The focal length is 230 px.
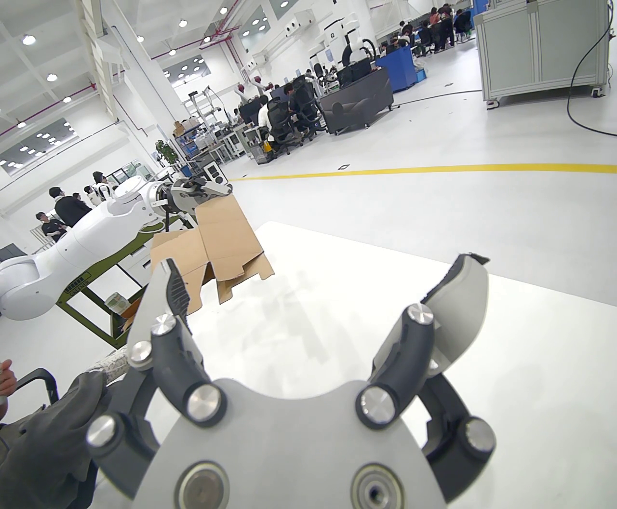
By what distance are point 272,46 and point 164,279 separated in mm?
6481

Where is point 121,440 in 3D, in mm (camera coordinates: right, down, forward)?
(-50, 55, 55)

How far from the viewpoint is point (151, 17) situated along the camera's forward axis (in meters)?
3.438

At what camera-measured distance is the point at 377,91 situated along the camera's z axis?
8.175 feet

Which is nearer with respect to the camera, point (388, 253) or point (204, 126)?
point (388, 253)

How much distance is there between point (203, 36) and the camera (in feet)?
15.176

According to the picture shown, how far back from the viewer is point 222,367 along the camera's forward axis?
44.2cm

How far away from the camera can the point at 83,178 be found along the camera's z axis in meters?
3.773

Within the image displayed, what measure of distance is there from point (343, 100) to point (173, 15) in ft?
12.331

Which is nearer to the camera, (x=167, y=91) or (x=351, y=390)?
(x=351, y=390)

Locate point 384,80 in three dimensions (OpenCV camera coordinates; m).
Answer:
(0.856, -1.756, 2.474)

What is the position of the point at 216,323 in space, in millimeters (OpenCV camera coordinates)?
(-217, 200, 542)

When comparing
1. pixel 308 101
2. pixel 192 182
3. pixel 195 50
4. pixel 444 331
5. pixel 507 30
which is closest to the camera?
pixel 444 331

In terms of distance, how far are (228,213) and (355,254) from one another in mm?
291

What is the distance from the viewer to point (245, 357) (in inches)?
17.28

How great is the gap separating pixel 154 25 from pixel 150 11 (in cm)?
27.8

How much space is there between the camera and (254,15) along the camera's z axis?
4698 mm

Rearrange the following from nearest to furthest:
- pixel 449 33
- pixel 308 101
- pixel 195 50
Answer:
pixel 308 101 → pixel 449 33 → pixel 195 50

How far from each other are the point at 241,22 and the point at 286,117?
3.738 metres

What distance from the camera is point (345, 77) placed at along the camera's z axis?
247.7cm

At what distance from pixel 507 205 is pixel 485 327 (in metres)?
1.319

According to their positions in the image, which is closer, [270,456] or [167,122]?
[270,456]

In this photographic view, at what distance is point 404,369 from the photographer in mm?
65
